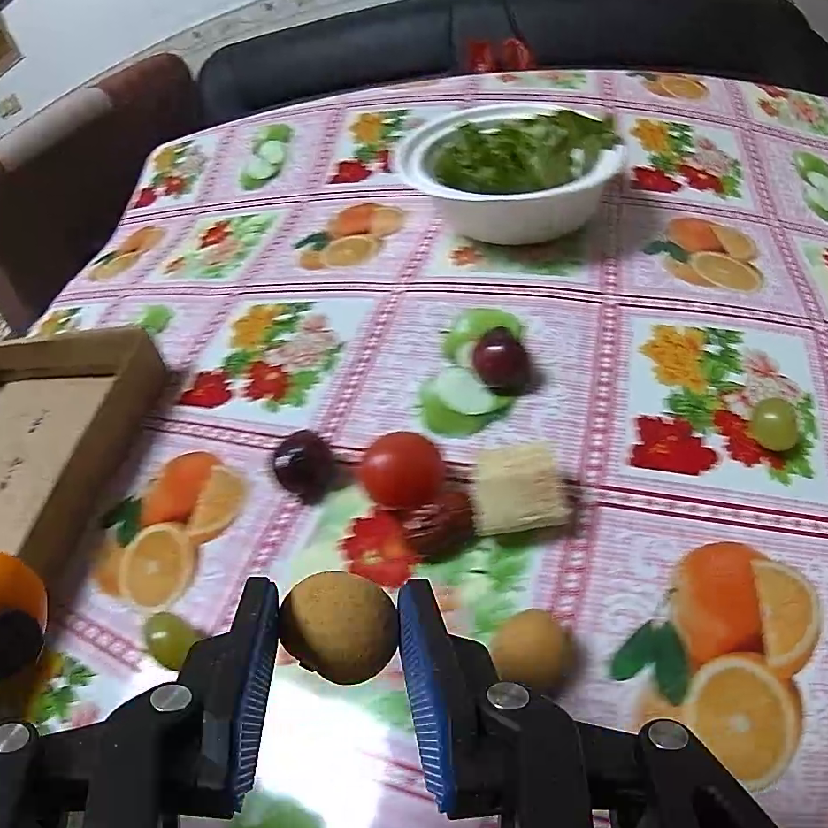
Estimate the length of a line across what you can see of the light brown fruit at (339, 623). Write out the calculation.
True size ~ 2.5 cm
Edge pixels: (339, 571), (339, 685)
Apparent size = 685 - 571 = 114 px
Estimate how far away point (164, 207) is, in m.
0.499
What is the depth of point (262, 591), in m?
0.111
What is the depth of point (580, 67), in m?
0.941
